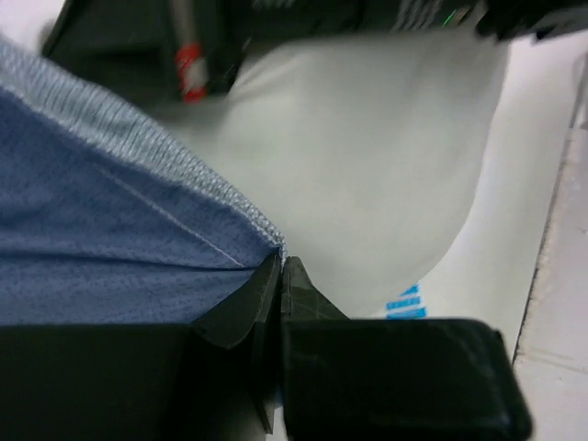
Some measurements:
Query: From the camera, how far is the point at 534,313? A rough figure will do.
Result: Around 17 inches.
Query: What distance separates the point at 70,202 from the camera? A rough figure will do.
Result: Around 7 inches.
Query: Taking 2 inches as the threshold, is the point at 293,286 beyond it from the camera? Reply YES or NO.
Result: YES.
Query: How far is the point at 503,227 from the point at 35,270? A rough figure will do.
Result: Around 18 inches.
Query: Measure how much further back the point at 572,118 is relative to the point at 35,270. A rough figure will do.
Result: Around 10 inches.
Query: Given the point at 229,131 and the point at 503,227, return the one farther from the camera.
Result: The point at 503,227.
